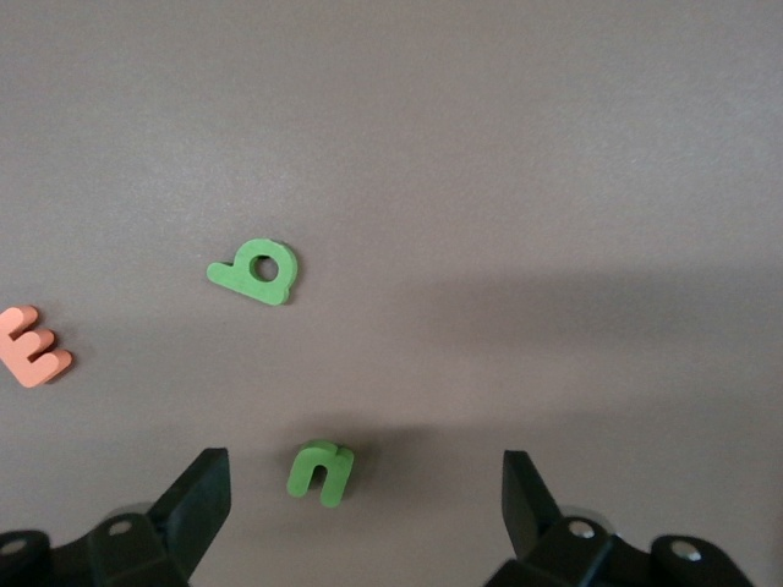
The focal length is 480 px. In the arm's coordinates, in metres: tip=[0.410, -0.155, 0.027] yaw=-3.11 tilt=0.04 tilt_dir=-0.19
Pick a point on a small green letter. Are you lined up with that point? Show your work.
Small green letter: at (319, 453)
Spot straight below the gripper: (374, 438)
Gap right in the image ≈ -0.022 m
Gap up in the image ≈ -0.002 m
Image right, in the arm's axes = (cos(yaw), sin(yaw)) = (cos(-3.11), sin(-3.11)) = (-1.000, -0.032)
Image up, in the arm's axes = (-sin(yaw), cos(yaw)) = (0.032, -1.000)
Move = gap right * image right + gap up * image up = -0.022 * (-1.000, -0.032) + (-0.002) * (0.032, -1.000) = (0.022, 0.003) m
New position = tip + move = (0.410, -0.155) + (0.022, 0.003) = (0.432, -0.152) m
Distance to move = sqrt(0.022^2 + 0.003^2) = 0.022 m
Lined up (within 0.02 m)? 0.022 >= 0.02, so no
